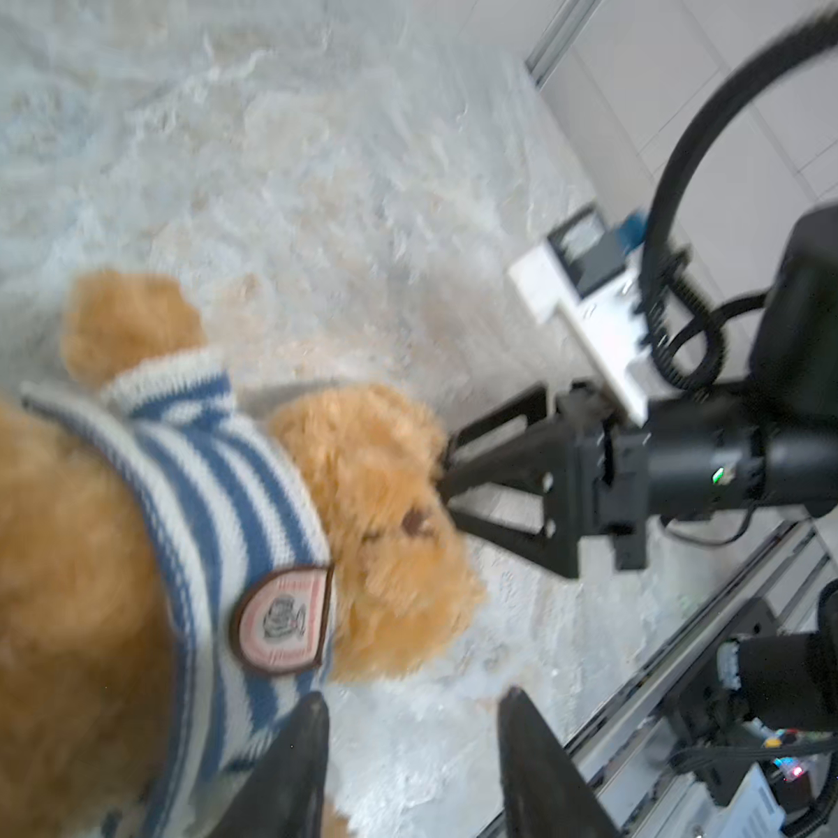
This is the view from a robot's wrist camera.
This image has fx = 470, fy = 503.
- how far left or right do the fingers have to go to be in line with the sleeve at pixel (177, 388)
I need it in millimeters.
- Left: 78 mm.
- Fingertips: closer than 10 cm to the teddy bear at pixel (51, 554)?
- Yes.
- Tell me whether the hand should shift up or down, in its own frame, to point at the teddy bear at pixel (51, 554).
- Up.
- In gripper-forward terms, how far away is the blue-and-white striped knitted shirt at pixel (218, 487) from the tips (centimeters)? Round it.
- 6 cm.
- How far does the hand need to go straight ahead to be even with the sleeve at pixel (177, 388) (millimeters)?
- 91 mm.
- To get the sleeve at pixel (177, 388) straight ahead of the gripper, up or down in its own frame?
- Up.
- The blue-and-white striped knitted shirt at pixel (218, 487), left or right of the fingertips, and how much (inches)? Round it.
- Left: 2 in.
